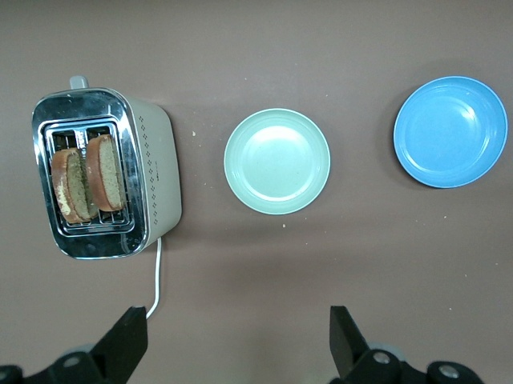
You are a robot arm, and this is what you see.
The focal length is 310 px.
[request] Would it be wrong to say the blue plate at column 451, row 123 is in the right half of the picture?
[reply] no
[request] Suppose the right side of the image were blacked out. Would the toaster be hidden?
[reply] no
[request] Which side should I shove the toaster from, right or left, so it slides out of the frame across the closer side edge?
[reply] right
